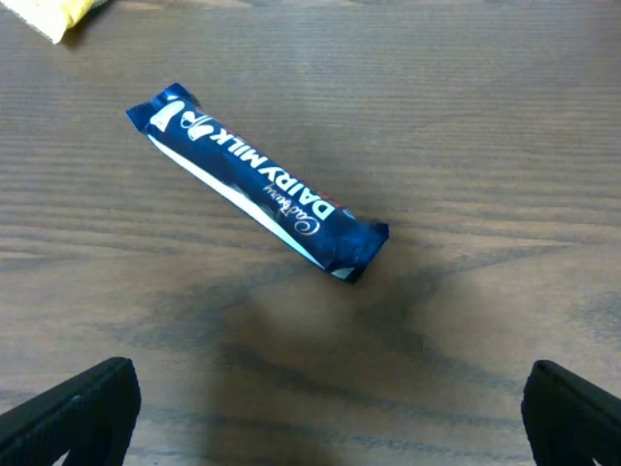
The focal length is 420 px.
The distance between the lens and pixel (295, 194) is 20 cm.
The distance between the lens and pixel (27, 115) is 25 cm.
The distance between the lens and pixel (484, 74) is 25 cm.
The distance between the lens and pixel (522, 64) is 26 cm.
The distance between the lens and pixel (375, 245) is 19 cm.
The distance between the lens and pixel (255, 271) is 21 cm.
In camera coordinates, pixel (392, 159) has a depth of 23 cm.
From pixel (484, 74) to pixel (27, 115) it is 28 cm.
